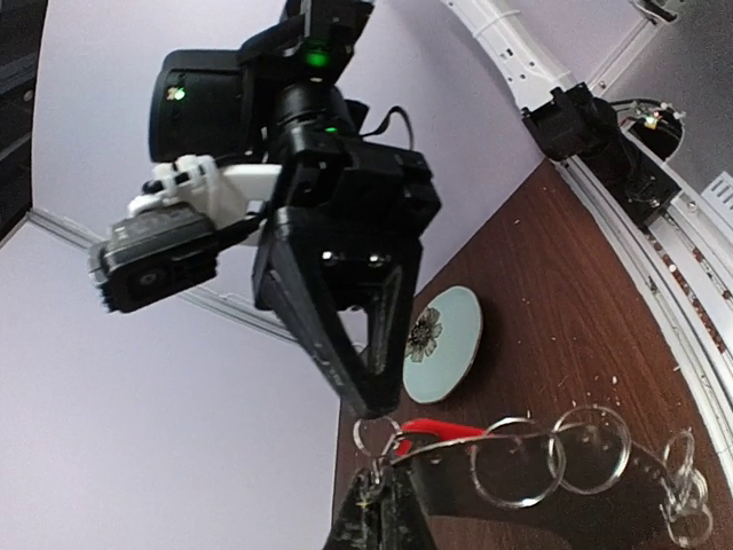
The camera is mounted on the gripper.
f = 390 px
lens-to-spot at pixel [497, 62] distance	358 millimeters.
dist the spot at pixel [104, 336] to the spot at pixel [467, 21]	869 millimeters.
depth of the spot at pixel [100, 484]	510 millimeters.
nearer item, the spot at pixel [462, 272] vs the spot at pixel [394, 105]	The spot at pixel [394, 105].
